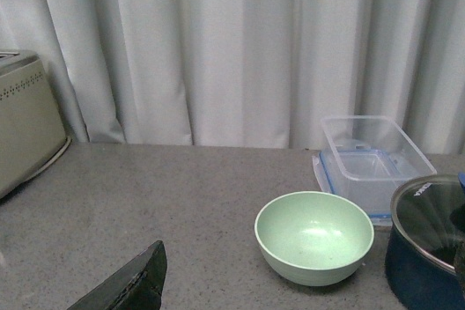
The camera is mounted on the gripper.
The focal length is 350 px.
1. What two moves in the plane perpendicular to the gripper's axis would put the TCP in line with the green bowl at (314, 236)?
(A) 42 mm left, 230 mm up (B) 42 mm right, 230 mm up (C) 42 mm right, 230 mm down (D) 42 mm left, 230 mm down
C
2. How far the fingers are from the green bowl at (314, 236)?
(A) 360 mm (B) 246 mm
A
